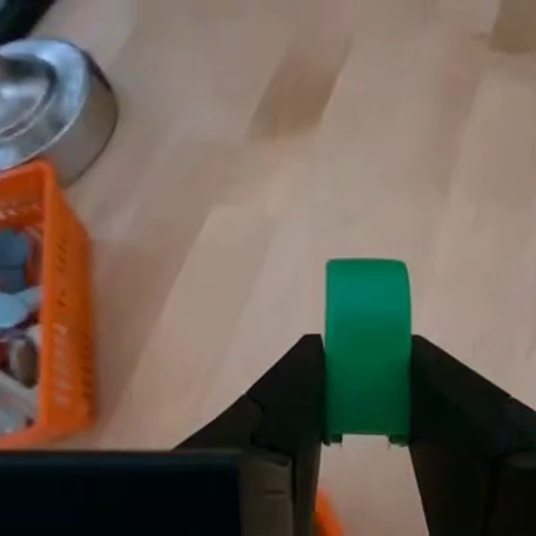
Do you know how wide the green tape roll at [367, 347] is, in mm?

17

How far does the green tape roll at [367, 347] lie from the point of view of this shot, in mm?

96

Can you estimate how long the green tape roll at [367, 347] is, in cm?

3.5

